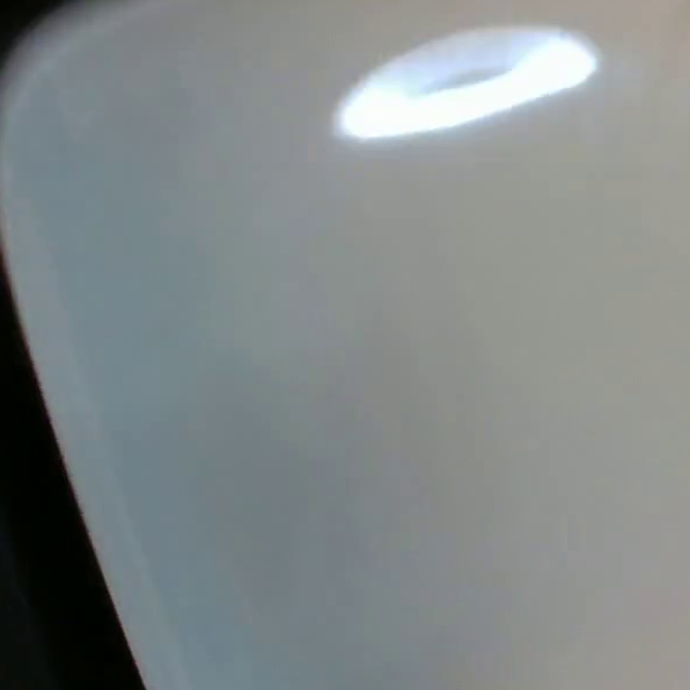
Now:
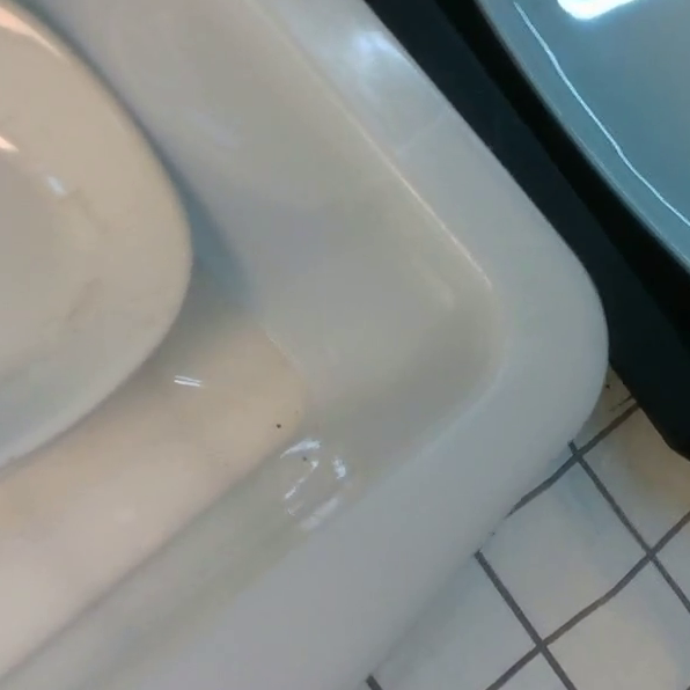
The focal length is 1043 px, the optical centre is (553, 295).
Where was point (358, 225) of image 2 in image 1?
out of view
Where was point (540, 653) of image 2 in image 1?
out of view
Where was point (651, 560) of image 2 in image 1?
out of view
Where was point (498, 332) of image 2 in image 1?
out of view
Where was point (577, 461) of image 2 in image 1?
out of view
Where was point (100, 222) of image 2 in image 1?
out of view
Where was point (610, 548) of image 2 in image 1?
out of view
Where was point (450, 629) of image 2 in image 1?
out of view
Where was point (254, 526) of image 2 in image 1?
out of view
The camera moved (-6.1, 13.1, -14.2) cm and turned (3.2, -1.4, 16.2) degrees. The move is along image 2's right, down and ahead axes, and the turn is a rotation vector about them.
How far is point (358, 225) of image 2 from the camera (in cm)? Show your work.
Same point in image 1: out of view, so can't triangulate
Estimated depth ≈ 21.7 cm
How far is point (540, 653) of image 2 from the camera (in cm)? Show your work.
Same point in image 1: out of view, so can't triangulate
Estimated depth ≈ 32.4 cm
